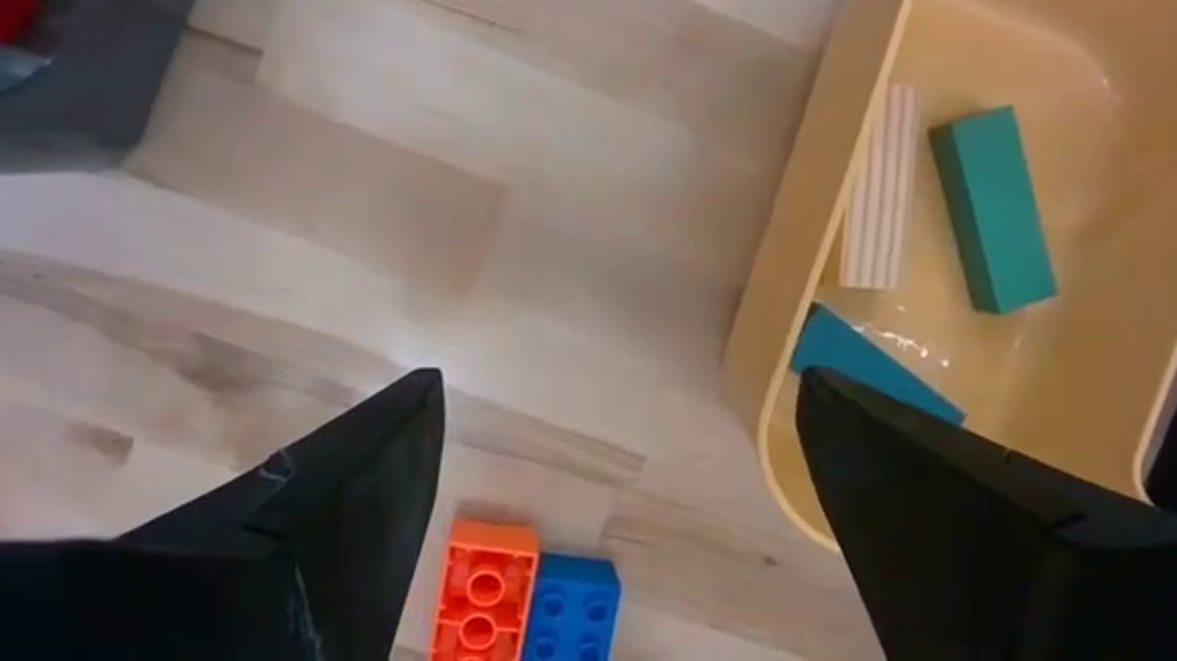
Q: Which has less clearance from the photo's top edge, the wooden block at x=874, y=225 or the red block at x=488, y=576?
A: the wooden block
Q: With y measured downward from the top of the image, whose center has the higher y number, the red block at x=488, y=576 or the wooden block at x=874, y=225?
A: the red block
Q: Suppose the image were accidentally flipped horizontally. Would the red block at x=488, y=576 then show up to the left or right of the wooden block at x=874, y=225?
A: right
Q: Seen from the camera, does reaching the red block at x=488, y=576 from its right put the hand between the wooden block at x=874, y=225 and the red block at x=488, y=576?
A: yes
